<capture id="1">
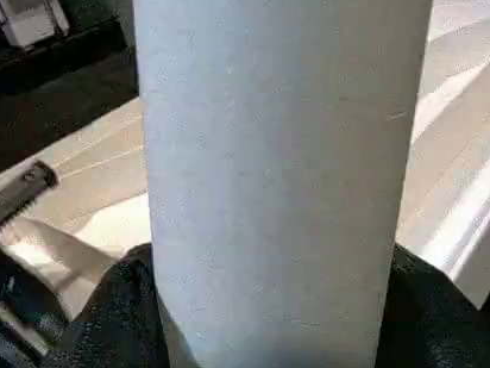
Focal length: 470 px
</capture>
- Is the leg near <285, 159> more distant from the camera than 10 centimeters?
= no
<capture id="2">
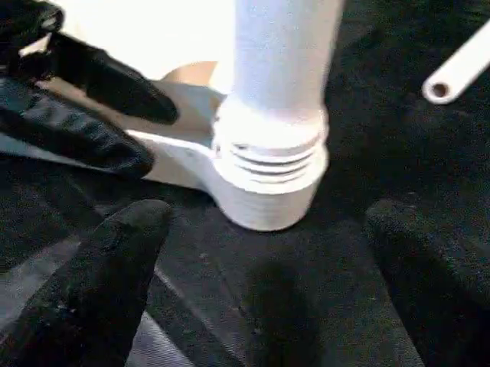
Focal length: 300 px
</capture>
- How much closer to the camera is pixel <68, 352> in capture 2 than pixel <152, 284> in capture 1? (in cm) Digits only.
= 2.1
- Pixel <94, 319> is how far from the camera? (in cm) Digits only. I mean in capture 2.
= 6.6
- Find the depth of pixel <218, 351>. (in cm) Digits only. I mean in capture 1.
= 7.0
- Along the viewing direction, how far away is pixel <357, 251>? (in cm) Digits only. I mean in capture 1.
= 6.8
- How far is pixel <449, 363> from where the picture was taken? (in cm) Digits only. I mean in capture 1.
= 6.7
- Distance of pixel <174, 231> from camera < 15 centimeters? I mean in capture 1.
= yes
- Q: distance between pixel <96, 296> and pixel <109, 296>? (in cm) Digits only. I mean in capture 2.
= 0.4
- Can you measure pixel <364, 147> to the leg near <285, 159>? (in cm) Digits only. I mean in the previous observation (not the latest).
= 1.1
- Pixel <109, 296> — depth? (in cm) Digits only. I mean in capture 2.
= 7.1
